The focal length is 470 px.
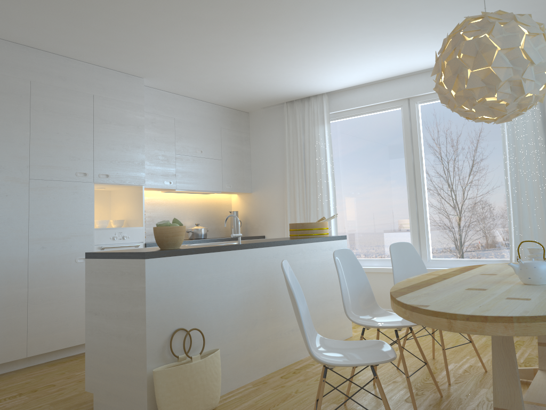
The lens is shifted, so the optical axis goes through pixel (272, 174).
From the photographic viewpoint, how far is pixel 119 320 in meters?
2.77

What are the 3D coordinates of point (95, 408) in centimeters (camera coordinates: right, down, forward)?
(-107, 141, 285)

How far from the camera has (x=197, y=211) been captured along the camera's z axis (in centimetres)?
631

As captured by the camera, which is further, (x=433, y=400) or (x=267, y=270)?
(x=267, y=270)

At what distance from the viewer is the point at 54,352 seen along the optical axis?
409cm

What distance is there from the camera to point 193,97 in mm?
5867

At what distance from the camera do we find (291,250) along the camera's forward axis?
3.82 m

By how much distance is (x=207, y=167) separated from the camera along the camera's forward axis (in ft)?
19.6

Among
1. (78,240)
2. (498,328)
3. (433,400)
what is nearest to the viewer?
(498,328)

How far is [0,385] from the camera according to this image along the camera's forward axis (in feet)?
11.3

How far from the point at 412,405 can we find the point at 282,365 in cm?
124

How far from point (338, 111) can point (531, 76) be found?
11.7 ft

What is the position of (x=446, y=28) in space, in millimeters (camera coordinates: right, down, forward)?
(1501, -1271, 4095)

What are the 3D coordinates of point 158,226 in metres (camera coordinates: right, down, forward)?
(-0.72, 0.32, 2.95)

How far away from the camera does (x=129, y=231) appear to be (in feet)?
15.6

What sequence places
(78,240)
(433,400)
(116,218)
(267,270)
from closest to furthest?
(433,400) → (267,270) → (78,240) → (116,218)

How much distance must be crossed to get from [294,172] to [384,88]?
1544mm

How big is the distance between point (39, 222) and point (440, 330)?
10.8 feet

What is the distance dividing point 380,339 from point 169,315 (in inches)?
91.6

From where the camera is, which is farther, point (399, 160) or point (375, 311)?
point (399, 160)

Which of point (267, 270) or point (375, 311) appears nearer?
point (375, 311)

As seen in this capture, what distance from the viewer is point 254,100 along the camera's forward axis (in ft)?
20.0

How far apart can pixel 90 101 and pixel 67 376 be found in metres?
2.43
